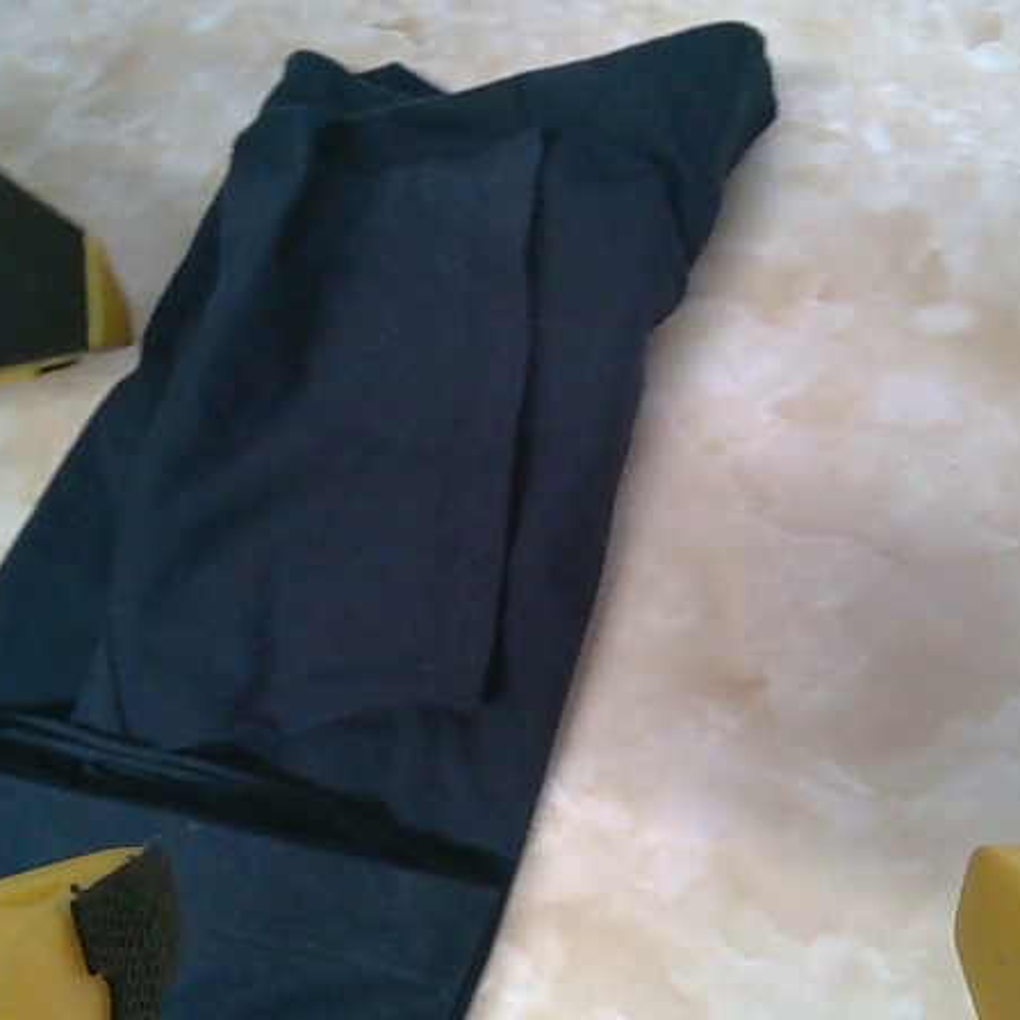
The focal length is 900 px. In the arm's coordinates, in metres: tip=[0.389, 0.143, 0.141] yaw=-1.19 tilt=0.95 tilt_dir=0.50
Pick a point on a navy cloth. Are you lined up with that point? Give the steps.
Navy cloth: at (281, 620)
Where the gripper would land if lowered vertically: (663, 966)
Error right in the picture ≈ -0.097 m
Error up in the picture ≈ 0.088 m
Picture right, in the arm's axes = (cos(yaw), sin(yaw)) = (cos(-1.19), sin(-1.19)) = (0.372, -0.928)
Picture up, in the arm's axes = (-sin(yaw), cos(yaw)) = (0.928, 0.372)
Move = error right × picture right + error up × picture up = -0.097 × (0.372, -0.928) + 0.088 × (0.928, 0.372) = (0.046, 0.123) m
New position = tip + move = (0.389, 0.143) + (0.046, 0.123) = (0.435, 0.266) m
Distance to move = √(0.046² + 0.123²) = 0.131 m
Lined up (within 0.02 m)? 0.131 ≥ 0.02, so no
